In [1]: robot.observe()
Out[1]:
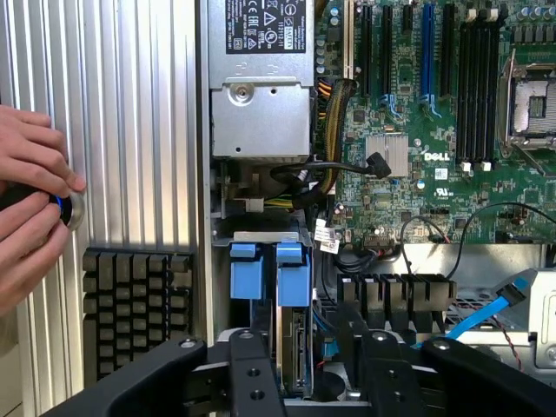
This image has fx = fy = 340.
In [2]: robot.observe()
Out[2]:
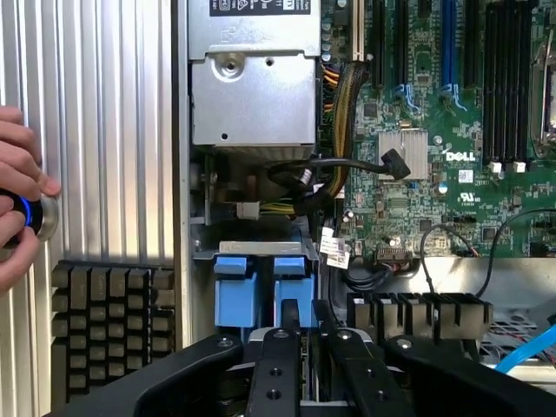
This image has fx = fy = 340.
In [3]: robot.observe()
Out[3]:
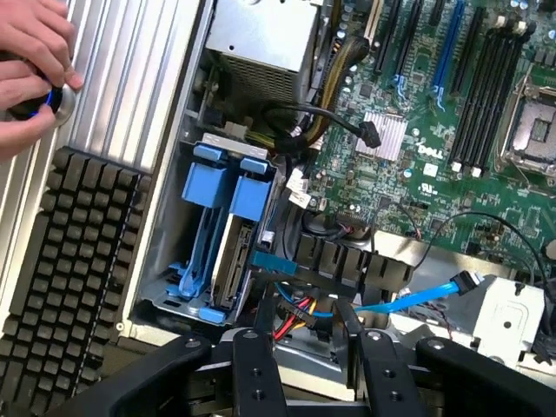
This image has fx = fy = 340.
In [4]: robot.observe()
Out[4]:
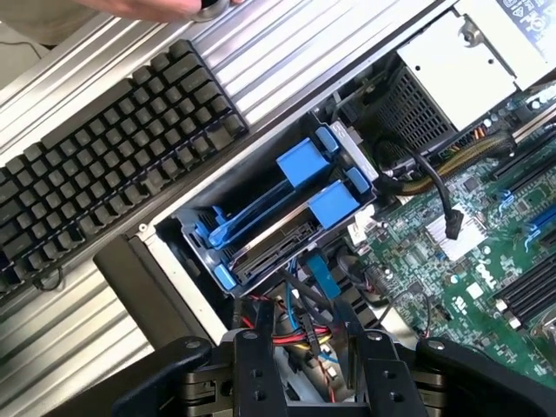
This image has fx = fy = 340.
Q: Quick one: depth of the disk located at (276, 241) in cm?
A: 22.4
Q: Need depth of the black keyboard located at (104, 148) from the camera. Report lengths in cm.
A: 35.8
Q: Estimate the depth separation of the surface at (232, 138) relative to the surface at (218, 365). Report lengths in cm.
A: 26.1
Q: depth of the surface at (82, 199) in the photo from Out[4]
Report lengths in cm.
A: 35.5
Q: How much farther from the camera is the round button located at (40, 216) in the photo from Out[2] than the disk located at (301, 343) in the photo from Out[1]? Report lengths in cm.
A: 8.6
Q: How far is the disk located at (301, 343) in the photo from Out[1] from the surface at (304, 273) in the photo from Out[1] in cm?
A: 5.5
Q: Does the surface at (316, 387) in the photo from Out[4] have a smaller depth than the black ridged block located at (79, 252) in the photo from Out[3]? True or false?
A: True.
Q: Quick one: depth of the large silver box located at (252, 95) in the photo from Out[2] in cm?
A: 17.3
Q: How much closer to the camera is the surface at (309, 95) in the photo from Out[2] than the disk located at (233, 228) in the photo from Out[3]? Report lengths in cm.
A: 6.4
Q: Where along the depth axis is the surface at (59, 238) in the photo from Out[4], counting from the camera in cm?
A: 35.6
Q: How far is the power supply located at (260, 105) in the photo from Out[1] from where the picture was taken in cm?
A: 21.9
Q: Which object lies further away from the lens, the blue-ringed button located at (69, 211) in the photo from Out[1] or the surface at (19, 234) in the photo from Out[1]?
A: blue-ringed button located at (69, 211) in the photo from Out[1]
